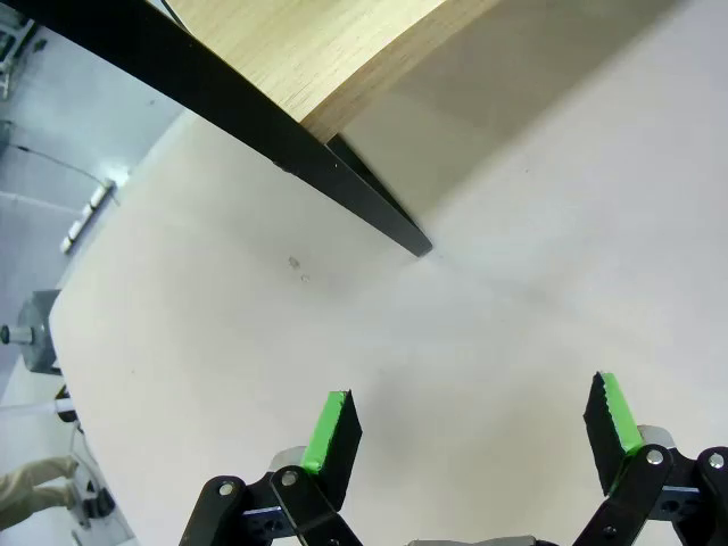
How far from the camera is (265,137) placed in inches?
3.44

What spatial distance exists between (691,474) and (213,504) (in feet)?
0.384

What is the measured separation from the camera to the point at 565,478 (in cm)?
19.9

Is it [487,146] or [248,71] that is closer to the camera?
[248,71]

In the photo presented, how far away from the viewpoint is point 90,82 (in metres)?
1.384

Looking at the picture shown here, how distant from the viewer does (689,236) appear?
0.620ft

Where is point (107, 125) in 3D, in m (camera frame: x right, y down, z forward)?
(-0.993, -0.592, 1.298)

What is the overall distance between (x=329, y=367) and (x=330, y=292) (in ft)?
0.155

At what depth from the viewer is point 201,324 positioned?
29.0cm

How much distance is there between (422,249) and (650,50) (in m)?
0.216

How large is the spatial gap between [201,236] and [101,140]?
1425mm

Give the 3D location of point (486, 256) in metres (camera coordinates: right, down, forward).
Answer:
(0.069, -0.013, 0.229)

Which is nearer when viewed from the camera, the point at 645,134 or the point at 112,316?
the point at 645,134

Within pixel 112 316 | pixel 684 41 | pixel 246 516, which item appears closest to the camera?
pixel 246 516

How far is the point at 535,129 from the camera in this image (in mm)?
227

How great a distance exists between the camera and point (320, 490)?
8.7cm

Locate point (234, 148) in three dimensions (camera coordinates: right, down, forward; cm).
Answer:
(-10.1, -10.1, 29.8)

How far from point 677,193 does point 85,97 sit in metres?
1.973

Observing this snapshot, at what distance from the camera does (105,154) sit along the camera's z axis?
1.279m

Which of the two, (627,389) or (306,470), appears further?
(627,389)

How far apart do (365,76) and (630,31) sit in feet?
0.821

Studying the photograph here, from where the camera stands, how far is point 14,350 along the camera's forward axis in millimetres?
1317

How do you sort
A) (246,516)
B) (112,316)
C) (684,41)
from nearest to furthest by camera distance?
(246,516) → (684,41) → (112,316)
